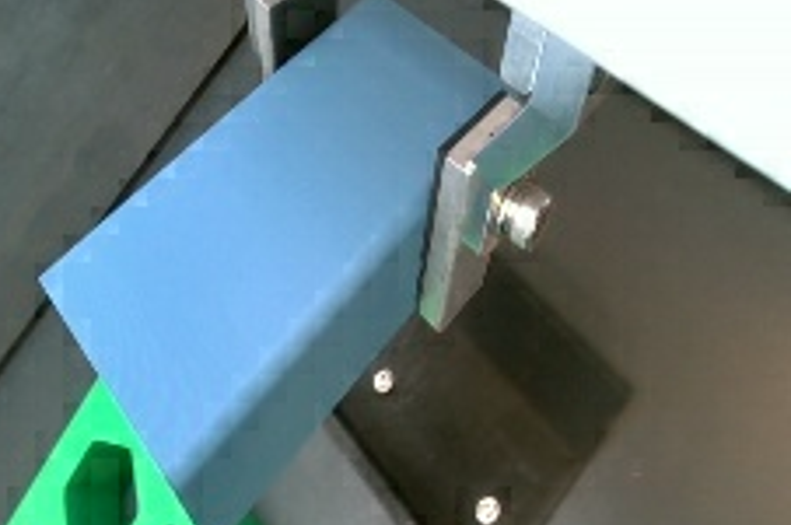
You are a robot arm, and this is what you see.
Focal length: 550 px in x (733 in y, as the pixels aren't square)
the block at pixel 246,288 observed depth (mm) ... 117
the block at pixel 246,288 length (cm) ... 11.0
